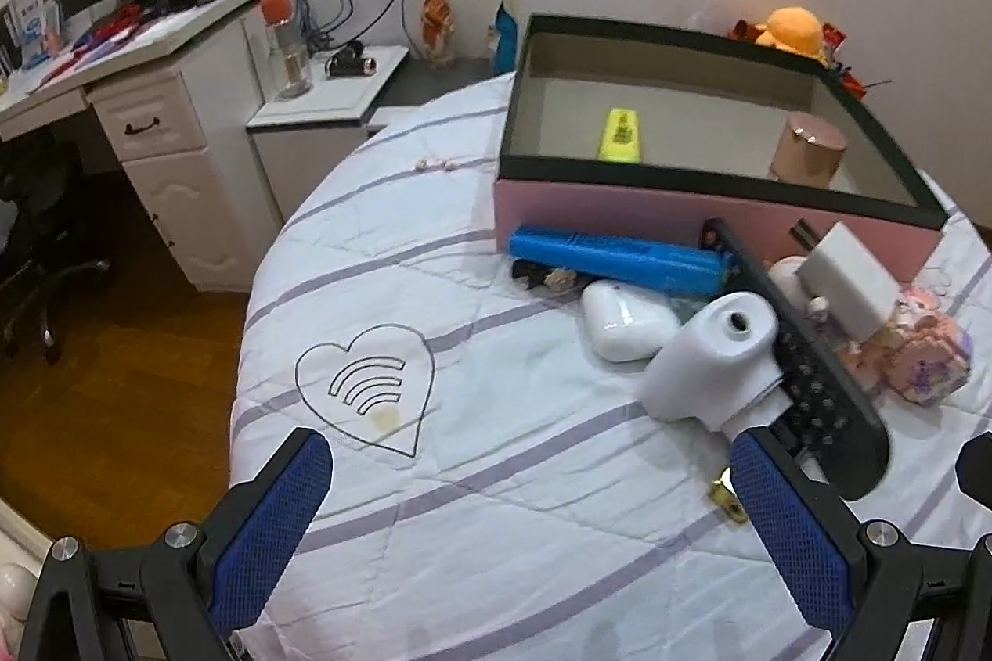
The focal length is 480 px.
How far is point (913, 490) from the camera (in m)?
0.163
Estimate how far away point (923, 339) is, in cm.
17.7
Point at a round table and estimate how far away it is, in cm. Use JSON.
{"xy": [460, 561], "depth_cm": 15.6}
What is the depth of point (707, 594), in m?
0.146
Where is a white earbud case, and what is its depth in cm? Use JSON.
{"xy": [625, 317], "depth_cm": 21.3}
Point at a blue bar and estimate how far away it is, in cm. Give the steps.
Location: (617, 253)
Endpoints: (507, 242), (725, 278)
Apparent size = √((725 − 507)² + (278 − 242)²) = 221 px
Physical size ≈ 10.6 cm
Distance = focal length × physical size ÷ apparent size = 480 × 10.6 ÷ 221 = 23.0 cm
